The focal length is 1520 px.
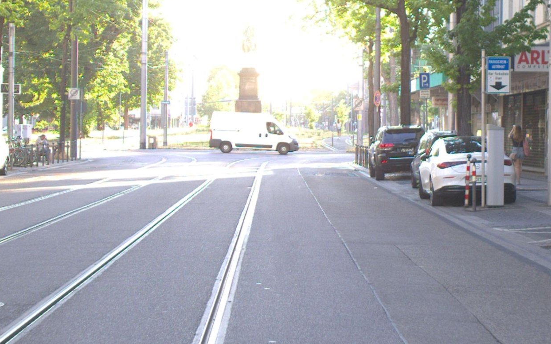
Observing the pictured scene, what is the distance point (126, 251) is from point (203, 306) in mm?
5854

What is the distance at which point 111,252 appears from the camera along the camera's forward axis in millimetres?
18589

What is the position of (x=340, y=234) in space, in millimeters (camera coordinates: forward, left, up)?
(22387, -951, -920)

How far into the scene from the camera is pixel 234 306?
13.3 meters

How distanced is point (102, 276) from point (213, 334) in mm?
4461

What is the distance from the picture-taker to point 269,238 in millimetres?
21207

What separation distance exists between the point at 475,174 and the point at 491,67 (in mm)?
6593

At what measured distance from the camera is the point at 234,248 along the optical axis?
19541mm

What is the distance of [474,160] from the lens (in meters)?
32.3

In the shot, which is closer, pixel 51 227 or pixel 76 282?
pixel 76 282

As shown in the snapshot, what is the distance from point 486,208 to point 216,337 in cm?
1993

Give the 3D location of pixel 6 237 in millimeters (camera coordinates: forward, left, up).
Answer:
(20696, 3653, -886)

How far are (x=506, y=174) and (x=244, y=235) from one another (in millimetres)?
10533

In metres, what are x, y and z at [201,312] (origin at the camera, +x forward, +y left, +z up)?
(12.62, 0.62, -1.16)

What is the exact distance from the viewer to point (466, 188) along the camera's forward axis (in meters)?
32.4

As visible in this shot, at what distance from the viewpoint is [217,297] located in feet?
45.2

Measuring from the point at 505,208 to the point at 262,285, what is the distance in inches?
654

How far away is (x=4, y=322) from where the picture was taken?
463 inches

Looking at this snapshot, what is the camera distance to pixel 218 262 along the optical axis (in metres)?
17.4
